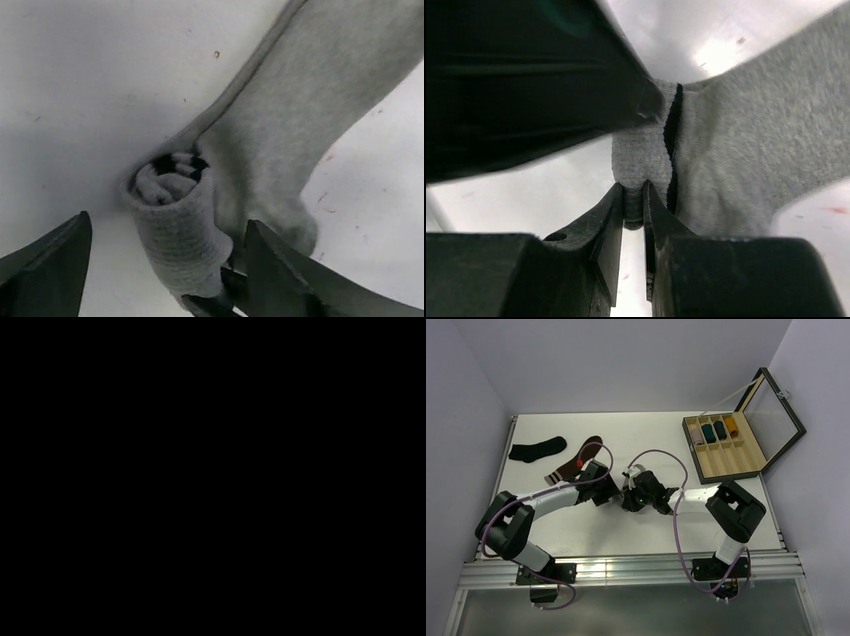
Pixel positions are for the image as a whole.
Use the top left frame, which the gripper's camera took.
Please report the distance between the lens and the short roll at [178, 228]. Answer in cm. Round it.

I'd say 16 cm.

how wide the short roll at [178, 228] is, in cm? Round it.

About 3 cm, judging by the image.

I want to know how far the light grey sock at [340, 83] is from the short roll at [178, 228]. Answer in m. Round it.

About 0.11 m.

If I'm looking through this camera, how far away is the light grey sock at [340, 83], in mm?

It's about 203 mm away.

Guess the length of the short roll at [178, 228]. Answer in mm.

Best guess, 66 mm.

